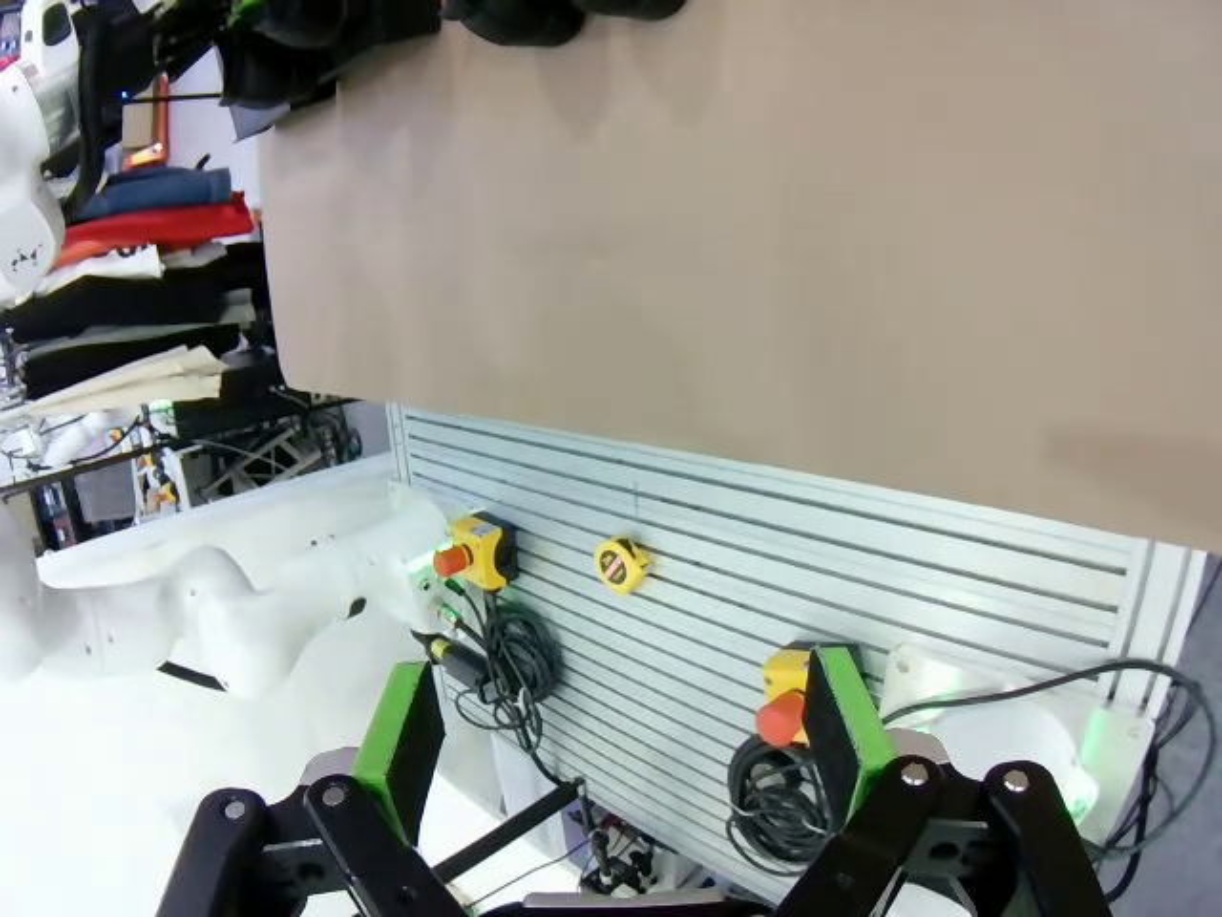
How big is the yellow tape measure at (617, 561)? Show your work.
Real span ~ 6.1 cm
Opposite edges: (600, 544), (640, 584)
Apparent span = sqrt((640 - 600)**2 + (584 - 544)**2) = 57 px
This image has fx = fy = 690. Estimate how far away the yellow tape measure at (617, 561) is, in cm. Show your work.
Depth = focal length * real span / apparent span = 690 * 6.1 / 57 = 73.8 cm
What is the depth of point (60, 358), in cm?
134.8
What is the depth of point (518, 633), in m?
0.923
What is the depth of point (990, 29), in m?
0.259
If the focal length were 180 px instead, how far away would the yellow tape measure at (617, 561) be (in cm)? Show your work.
Depth = focal length * real span / apparent span = 180 * 6.1 / 57 = 19.3 cm
